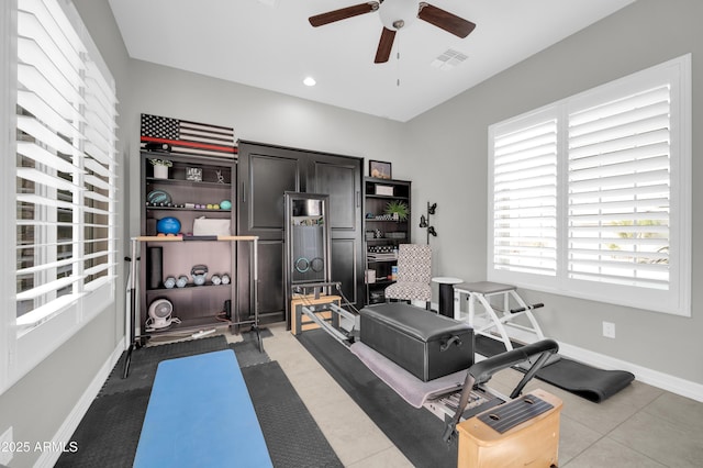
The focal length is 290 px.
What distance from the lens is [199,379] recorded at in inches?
60.2

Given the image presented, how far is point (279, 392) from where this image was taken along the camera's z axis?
2.21m

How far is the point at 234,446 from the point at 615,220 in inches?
130

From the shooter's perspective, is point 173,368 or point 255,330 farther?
point 255,330

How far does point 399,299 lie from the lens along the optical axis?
437cm

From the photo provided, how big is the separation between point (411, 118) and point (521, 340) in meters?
3.81

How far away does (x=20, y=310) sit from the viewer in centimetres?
149

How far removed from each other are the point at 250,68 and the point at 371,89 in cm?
160

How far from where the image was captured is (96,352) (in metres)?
2.23

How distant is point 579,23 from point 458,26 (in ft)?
4.75

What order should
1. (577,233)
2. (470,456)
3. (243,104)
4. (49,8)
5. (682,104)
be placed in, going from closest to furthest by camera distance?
(470,456)
(49,8)
(682,104)
(577,233)
(243,104)

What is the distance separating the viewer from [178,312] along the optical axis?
139 inches

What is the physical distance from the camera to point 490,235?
3.70 meters

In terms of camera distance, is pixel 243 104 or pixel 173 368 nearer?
pixel 173 368

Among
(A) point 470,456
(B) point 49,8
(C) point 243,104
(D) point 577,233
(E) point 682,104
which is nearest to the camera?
(A) point 470,456

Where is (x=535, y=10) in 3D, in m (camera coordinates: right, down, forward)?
(1.65, -2.00, 2.63)

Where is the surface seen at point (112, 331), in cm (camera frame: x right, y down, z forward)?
(-215, 88, 265)

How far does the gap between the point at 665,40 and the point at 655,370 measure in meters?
2.68

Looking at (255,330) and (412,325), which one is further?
(255,330)

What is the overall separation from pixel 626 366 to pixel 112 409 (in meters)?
4.02

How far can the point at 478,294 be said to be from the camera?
297 centimetres

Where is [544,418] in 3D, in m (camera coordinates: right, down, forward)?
(0.78, 0.74, 1.18)

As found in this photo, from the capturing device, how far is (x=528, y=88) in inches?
131
